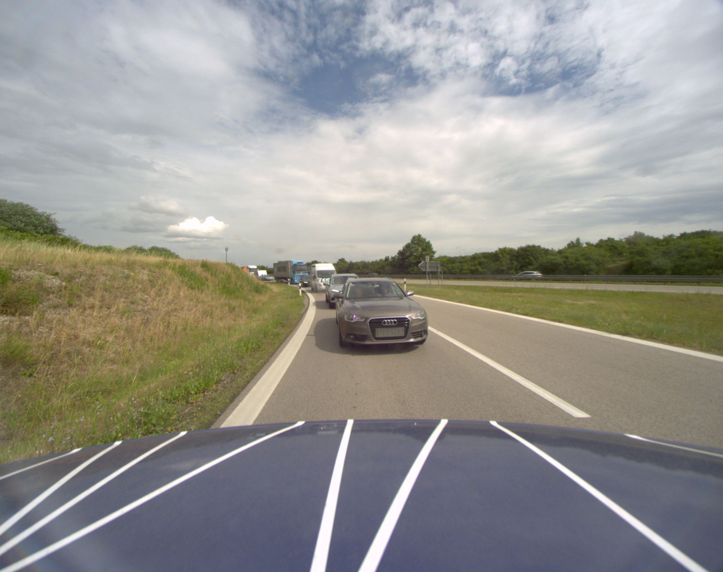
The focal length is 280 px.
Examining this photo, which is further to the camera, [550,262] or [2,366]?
[550,262]

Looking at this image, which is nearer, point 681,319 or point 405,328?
point 405,328

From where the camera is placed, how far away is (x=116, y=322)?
7160 millimetres

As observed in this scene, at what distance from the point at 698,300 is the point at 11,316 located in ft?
95.3

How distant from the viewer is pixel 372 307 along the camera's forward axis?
6139 mm

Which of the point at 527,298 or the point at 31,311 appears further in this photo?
the point at 527,298

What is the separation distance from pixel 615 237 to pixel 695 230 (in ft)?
98.7

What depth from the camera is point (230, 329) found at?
34.3ft

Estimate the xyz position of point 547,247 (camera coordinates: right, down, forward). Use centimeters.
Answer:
(3781, -781, 5809)

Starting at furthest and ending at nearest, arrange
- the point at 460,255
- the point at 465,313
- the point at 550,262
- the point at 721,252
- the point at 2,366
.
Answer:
1. the point at 460,255
2. the point at 550,262
3. the point at 721,252
4. the point at 465,313
5. the point at 2,366

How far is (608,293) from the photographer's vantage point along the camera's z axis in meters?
20.6

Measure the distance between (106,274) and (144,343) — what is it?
13.6ft

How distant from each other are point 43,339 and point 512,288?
2931 centimetres

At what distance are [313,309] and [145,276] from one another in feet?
23.9

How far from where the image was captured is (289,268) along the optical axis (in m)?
48.0

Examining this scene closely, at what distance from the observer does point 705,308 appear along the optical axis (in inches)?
596

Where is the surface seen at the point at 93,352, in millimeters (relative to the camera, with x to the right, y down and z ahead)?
(-5820, 1431, 5814)

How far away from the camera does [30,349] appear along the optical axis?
4881 mm

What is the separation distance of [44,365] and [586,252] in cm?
6281

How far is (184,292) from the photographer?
12.0 meters

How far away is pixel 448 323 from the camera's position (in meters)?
9.27

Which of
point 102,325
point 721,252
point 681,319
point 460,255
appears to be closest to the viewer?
point 102,325

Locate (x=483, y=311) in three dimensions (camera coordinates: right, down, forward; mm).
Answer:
(5040, 1036, 11794)
